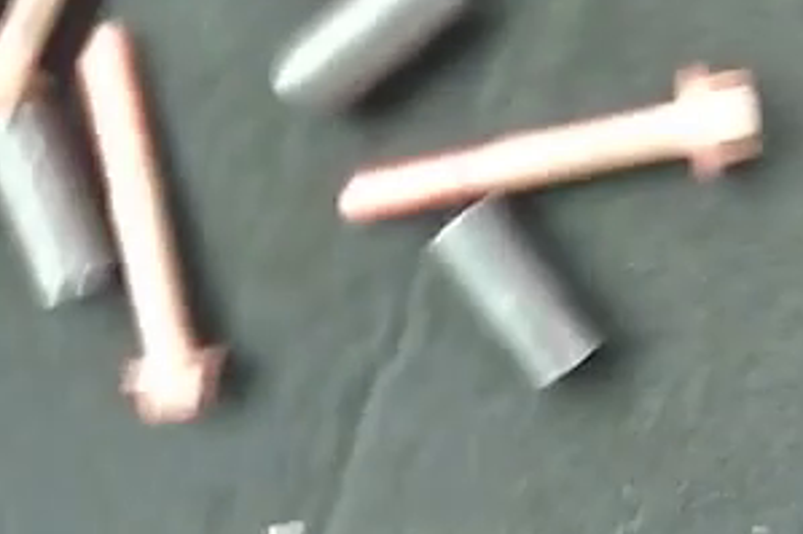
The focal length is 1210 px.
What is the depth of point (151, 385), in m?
0.237
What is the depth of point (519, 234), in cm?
22.0
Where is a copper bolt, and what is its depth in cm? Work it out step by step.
Location: (707, 127)
Edge pixels: (384, 163), (757, 114)
Size in the image = √((757 - 384)² + (163 - 114)²) = 376 px
Actual size ≈ 6.7 cm
Distance = focal length · actual size / size in the image = 1210 · 6.7 / 376 = 21.6 cm
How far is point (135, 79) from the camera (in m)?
0.230
